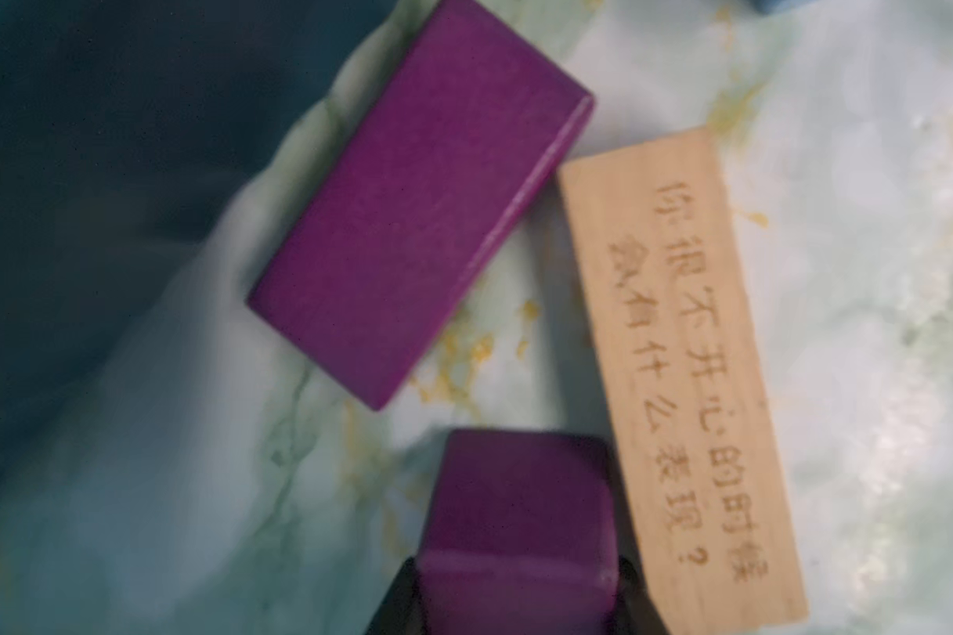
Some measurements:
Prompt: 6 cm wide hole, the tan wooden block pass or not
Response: Yes.

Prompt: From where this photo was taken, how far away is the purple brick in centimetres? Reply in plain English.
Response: Estimated at 8.6 cm.

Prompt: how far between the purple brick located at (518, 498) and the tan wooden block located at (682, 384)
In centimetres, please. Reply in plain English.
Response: Around 3.1 cm, point to point.

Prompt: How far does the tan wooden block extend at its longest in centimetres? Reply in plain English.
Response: 7.4 cm end to end.

